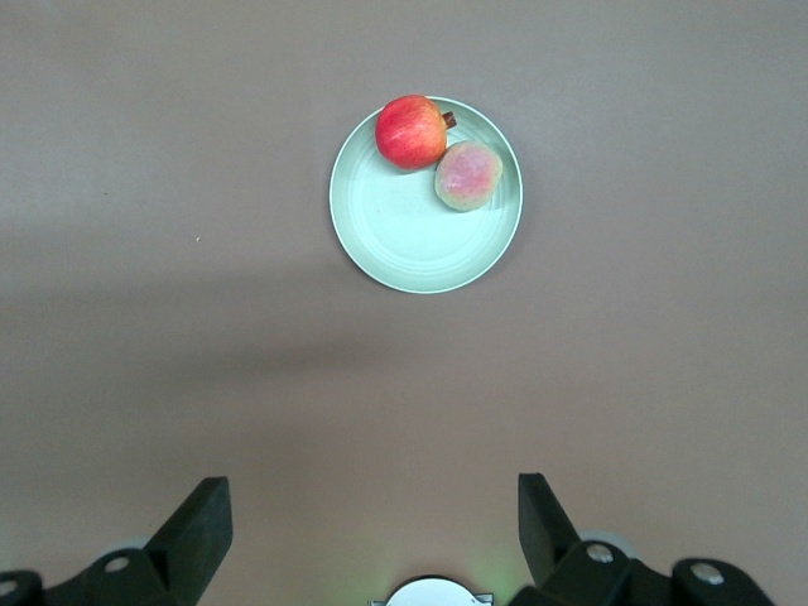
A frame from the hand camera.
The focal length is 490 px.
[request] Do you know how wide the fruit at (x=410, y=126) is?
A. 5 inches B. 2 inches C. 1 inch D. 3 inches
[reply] D
